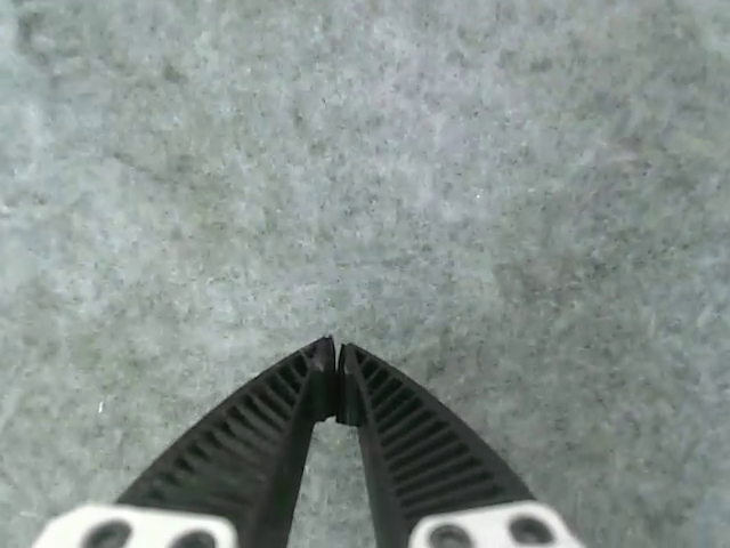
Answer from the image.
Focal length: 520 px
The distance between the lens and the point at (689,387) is 0.134 m.
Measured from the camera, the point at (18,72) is 0.148 m away.
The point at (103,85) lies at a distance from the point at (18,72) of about 0.026 m.
